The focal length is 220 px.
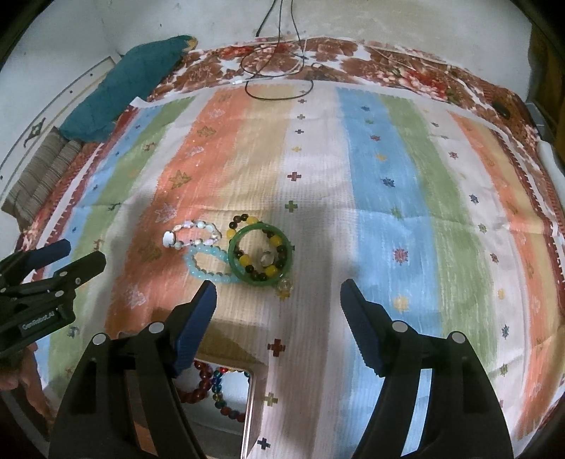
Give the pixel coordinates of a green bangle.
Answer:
(260, 252)

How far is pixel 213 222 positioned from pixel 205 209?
28mm

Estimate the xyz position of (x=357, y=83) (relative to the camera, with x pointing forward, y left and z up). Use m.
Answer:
(0.460, -0.205, 0.397)

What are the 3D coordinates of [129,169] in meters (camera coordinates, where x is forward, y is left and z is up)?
(0.358, 0.317, 0.129)

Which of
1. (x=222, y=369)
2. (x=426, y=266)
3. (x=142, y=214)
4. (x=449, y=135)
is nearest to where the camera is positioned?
(x=222, y=369)

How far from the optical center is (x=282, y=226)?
0.26 meters

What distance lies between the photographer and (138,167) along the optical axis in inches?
13.95

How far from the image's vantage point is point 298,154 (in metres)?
0.32

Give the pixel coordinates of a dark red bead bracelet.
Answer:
(194, 388)

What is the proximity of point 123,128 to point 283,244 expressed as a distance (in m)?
0.61

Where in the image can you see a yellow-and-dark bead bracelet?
(247, 221)

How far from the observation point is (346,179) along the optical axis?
292mm

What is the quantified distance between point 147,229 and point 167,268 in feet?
0.26

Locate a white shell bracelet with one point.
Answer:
(191, 235)

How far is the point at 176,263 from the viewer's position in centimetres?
24.9

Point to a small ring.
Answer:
(284,286)

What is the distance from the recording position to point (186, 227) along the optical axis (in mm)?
274

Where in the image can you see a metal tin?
(249, 406)

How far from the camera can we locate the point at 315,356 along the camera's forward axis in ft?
0.61

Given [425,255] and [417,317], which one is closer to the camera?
[417,317]

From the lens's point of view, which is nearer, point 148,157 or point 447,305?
point 447,305

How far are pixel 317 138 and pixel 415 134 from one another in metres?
0.21

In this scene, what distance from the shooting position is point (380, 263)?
0.23 m
